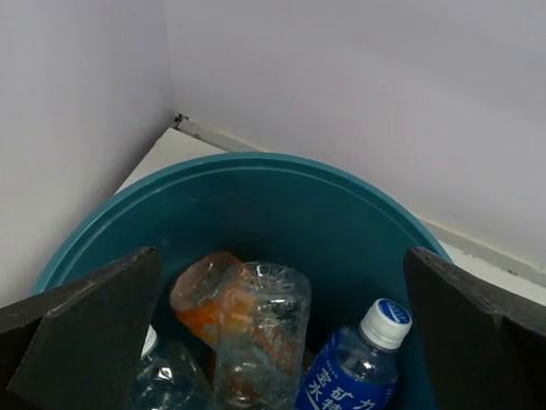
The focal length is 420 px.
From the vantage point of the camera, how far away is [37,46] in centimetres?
38.6

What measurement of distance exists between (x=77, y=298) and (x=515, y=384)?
0.304ft

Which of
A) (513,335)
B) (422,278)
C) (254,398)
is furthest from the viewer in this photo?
(254,398)

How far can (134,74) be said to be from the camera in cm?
54.9

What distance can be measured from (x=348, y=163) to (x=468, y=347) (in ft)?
1.759

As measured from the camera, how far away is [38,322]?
84 mm

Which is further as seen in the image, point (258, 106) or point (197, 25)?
point (258, 106)

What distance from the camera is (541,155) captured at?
0.473 meters

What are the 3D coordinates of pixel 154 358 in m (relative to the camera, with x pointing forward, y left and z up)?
(0.299, 0.084, -0.109)

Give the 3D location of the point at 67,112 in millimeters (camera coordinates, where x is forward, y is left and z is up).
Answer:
(462, 221, 99)

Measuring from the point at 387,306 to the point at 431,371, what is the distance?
0.571 ft

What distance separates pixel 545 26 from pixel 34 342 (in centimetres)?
46.4

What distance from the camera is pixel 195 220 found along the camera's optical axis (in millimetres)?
305

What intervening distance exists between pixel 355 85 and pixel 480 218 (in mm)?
269

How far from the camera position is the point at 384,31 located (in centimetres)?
44.5

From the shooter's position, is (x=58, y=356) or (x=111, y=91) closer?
(x=58, y=356)

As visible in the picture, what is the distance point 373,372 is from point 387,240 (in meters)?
0.091

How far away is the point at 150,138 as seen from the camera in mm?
656

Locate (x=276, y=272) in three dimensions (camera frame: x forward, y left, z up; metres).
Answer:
(0.295, -0.003, -0.048)

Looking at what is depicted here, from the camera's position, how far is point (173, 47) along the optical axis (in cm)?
58.5

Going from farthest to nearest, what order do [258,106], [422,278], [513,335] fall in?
[258,106], [422,278], [513,335]

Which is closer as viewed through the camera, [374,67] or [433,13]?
[433,13]

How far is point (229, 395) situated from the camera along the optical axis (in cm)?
27.5
